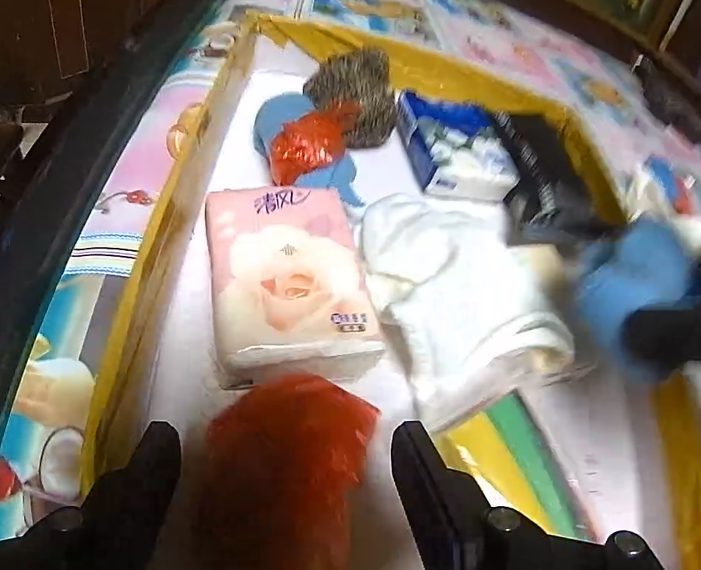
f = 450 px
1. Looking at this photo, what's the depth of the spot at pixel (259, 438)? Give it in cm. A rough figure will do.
about 13 centimetres
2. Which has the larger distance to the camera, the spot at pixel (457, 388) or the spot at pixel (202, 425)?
the spot at pixel (457, 388)
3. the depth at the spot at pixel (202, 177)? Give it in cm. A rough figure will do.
about 18 centimetres
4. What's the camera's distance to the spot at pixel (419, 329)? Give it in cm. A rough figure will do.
about 16 centimetres
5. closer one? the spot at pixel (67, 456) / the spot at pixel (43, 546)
the spot at pixel (43, 546)
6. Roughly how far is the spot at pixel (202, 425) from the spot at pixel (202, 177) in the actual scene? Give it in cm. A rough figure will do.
about 10 centimetres
